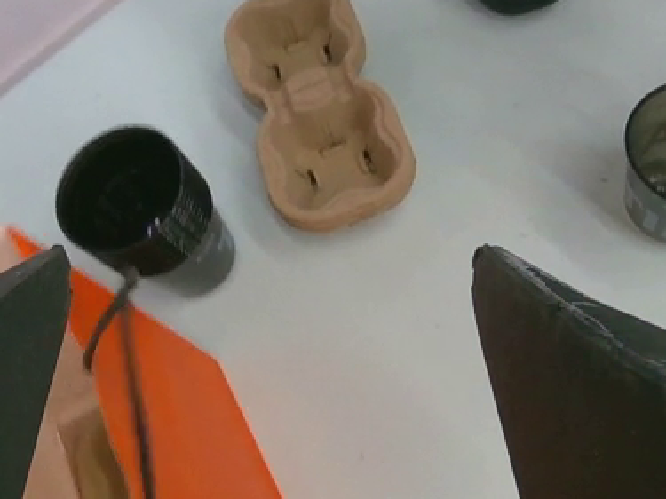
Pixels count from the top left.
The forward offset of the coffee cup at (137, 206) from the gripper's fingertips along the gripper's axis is 223 millimetres.
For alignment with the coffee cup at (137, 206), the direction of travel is left.
